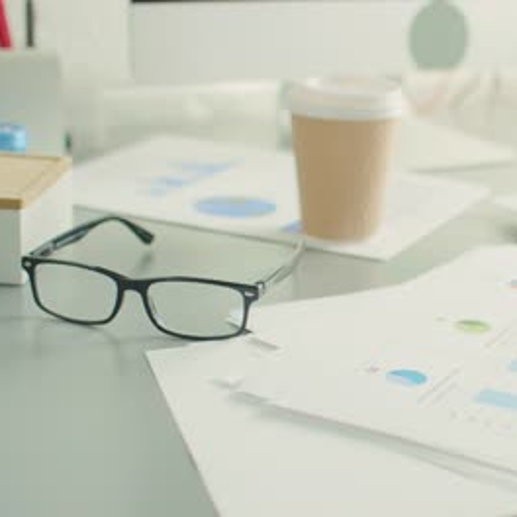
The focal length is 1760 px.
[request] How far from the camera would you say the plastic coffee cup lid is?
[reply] 1.147 metres
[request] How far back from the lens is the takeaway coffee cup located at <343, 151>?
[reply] 1.160 metres
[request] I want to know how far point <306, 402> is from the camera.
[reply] 0.941 metres
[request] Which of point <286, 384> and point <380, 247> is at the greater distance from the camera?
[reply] point <380, 247>
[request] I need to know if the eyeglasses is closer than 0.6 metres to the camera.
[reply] no
